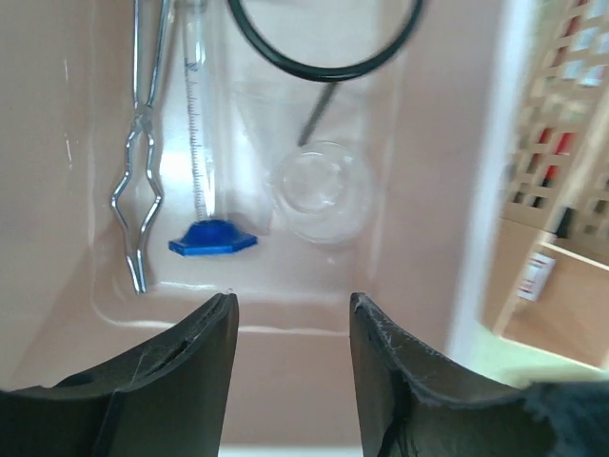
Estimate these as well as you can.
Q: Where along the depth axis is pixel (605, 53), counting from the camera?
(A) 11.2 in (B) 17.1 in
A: (A)
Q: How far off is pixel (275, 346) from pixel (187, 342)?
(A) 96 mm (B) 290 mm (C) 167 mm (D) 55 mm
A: (C)
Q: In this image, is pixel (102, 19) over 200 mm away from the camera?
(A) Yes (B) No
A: (A)
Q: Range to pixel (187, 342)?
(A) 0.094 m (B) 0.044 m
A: (A)
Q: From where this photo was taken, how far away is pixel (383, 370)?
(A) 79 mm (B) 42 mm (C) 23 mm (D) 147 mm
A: (A)
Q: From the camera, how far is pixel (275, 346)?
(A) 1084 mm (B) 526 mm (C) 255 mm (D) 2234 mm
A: (C)
